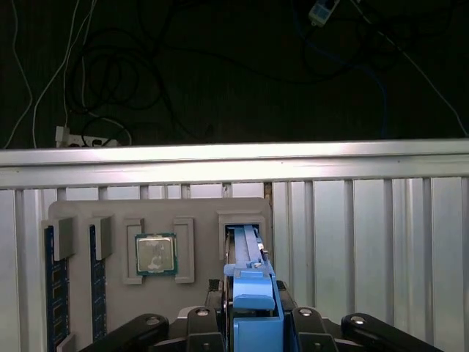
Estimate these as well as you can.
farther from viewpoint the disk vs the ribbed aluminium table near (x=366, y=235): ribbed aluminium table
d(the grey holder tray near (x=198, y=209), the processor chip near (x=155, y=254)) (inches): 2.2
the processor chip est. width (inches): 1.4
